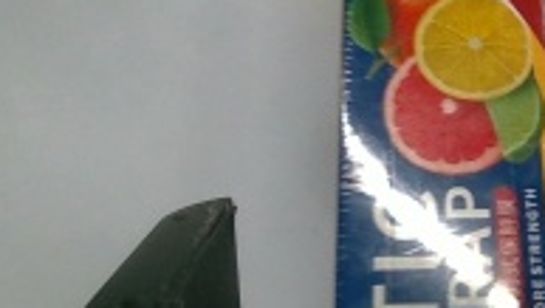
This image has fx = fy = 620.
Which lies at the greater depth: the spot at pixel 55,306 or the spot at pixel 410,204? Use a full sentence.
Of the pair the spot at pixel 55,306 and the spot at pixel 410,204, the one farther out is the spot at pixel 55,306.
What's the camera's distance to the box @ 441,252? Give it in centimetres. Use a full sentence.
Measured from the camera, the box @ 441,252 is 12.8 cm away.
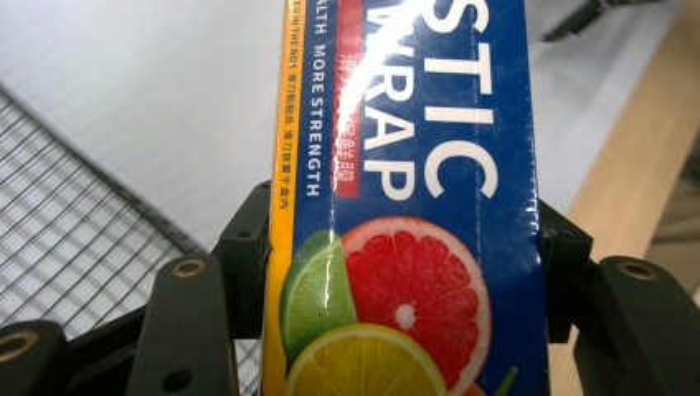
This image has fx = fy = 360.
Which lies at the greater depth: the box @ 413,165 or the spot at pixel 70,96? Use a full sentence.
Of the pair the box @ 413,165 and the spot at pixel 70,96, the one farther out is the spot at pixel 70,96.
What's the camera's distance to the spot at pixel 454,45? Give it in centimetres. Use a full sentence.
Measured from the camera, the spot at pixel 454,45 is 7.9 cm away.
